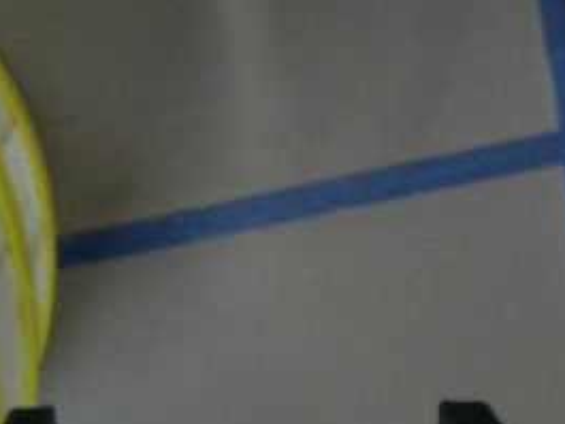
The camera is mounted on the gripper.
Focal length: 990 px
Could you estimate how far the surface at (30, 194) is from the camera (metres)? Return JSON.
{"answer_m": 0.246}

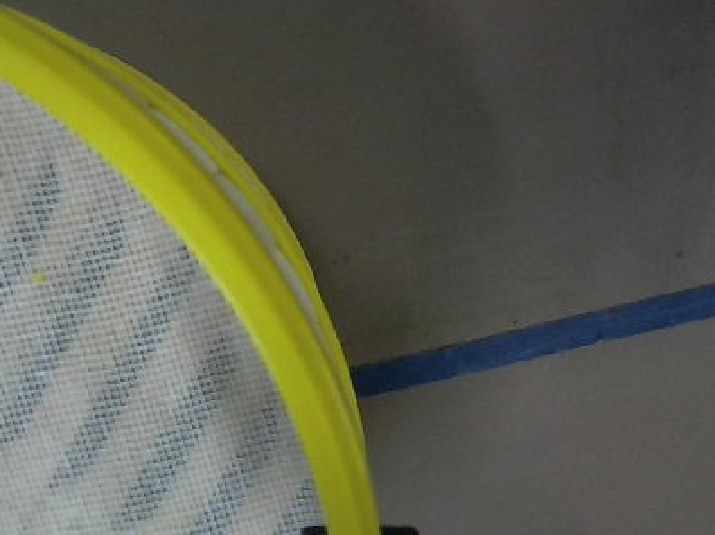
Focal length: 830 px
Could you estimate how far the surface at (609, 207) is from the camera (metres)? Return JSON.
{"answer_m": 0.247}

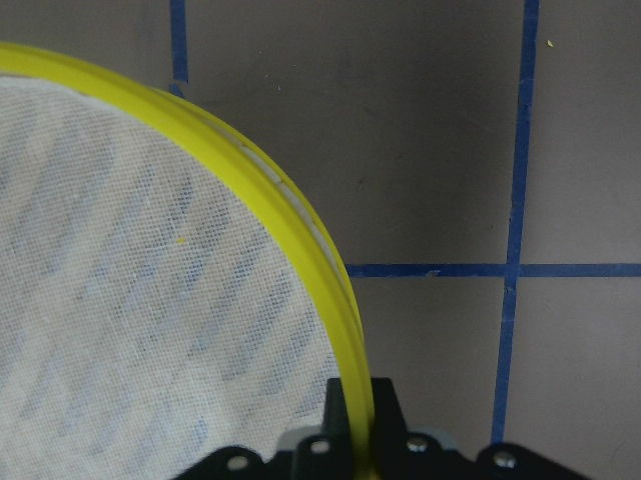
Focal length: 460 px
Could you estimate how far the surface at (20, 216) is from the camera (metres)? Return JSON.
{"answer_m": 0.176}

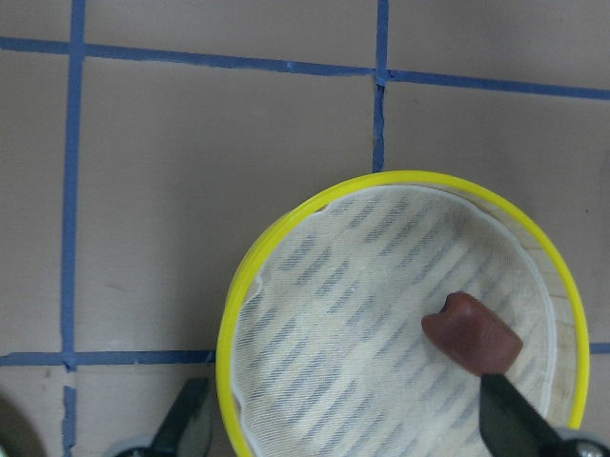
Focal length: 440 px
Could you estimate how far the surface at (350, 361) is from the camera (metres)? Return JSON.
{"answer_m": 0.347}

